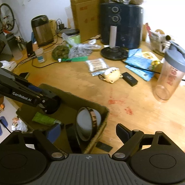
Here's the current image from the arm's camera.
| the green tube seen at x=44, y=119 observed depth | 29.5 cm. |
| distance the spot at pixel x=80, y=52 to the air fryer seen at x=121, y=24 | 28.2 cm. |
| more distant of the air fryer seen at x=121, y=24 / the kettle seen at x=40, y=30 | The kettle. |
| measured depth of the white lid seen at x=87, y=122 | 23.1 cm. |
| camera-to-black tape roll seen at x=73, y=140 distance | 21.4 cm. |
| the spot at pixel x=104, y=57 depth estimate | 53.3 cm. |
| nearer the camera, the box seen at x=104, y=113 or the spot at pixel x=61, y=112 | The box seen at x=104, y=113. |
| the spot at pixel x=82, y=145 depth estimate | 24.7 cm. |
